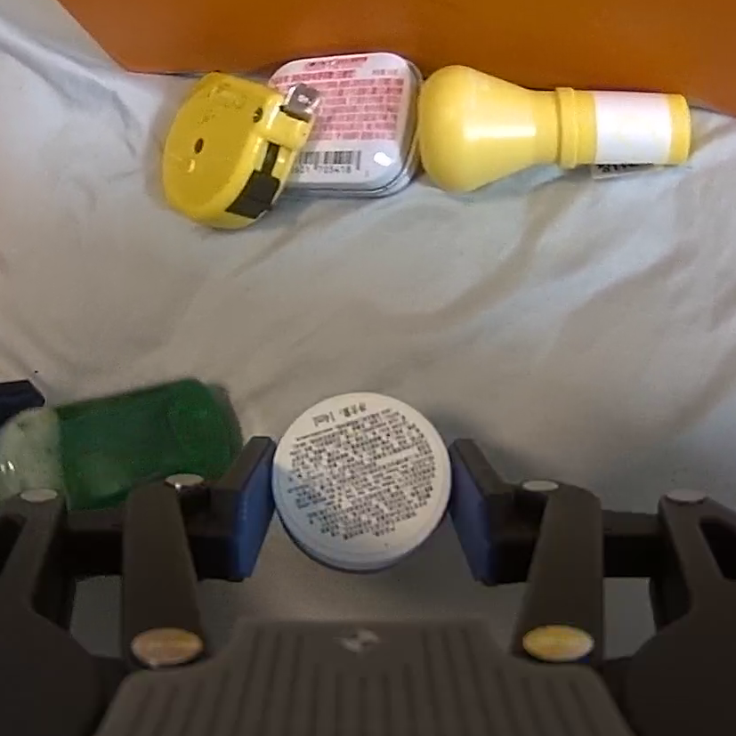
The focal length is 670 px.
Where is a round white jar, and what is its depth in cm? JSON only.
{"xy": [363, 489], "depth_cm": 11.9}
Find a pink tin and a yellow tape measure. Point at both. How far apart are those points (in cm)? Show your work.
Pink tin: pixel (349, 122), depth ≈ 19.8 cm
Yellow tape measure: pixel (221, 158), depth ≈ 19.6 cm
Difference across the image ≈ 4.0 cm
Depth difference = 19.8 − 19.6 = 0.2 cm
Straight-line distance = √(difference across the image² + depth difference²) = √(4.0² + 0.2²) = 4.0 cm
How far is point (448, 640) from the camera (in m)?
0.06
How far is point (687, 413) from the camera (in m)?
0.16
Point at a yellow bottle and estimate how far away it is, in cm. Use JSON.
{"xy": [544, 134], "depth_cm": 17.6}
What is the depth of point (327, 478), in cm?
12.0
